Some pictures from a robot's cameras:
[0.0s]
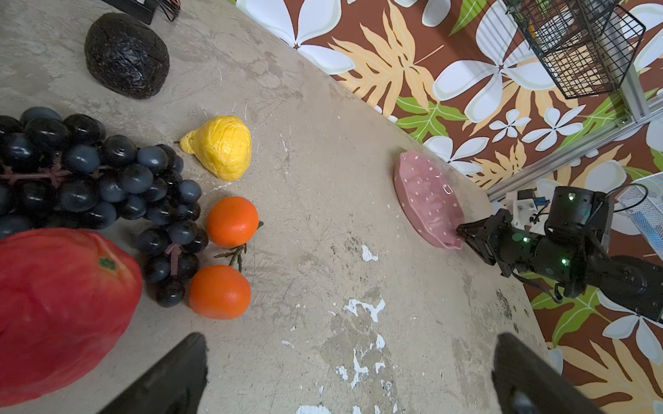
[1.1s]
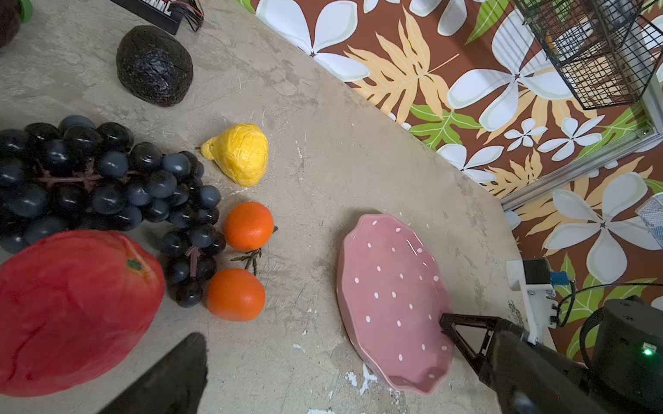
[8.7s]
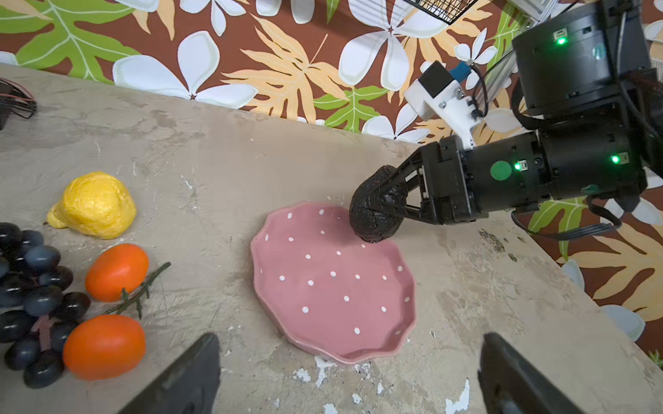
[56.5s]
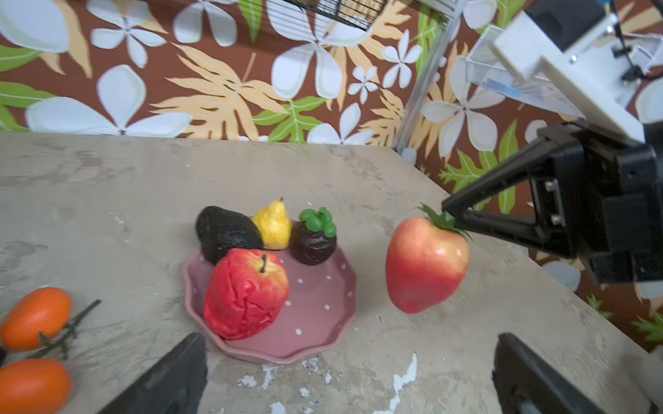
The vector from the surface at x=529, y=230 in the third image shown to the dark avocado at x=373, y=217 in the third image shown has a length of 23 in.
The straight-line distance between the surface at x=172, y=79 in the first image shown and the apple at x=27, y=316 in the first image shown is 10 in.
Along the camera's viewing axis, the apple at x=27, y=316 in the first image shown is 5 in out.
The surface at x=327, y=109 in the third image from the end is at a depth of 18 in.
